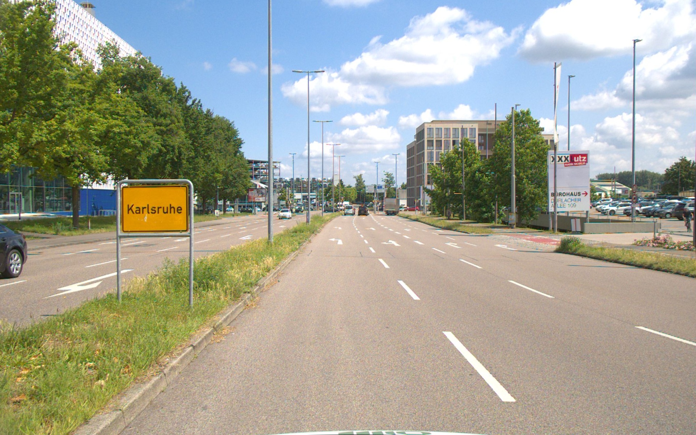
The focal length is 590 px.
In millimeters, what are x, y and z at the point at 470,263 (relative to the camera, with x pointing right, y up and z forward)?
(3645, -1473, 18229)

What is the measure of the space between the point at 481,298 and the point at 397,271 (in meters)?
4.75

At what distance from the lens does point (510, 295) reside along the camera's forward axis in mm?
11149

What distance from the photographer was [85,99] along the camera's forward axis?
3813 centimetres

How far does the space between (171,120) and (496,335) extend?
4978cm

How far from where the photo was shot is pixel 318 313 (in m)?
8.51

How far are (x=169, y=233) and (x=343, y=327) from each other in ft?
8.97

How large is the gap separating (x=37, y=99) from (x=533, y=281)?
32649 millimetres

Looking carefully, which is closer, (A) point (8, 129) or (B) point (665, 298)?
(B) point (665, 298)

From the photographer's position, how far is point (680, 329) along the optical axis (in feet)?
26.5

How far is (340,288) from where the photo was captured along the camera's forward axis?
11.7 meters

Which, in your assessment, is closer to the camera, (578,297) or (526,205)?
(578,297)

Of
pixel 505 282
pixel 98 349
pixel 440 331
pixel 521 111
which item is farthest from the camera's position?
pixel 521 111

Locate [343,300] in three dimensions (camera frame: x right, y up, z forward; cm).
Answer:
(-17, -140, 989)

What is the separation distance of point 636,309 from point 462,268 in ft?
22.4

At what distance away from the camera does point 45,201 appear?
236 ft

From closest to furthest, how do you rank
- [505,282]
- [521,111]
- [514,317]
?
1. [514,317]
2. [505,282]
3. [521,111]

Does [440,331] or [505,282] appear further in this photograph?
[505,282]

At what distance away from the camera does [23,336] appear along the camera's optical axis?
557 cm

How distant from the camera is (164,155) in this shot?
51.9 m

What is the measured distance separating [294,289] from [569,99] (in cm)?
5214

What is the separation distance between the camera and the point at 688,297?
11322 millimetres

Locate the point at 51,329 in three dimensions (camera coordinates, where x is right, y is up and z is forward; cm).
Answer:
(-291, -106, 564)
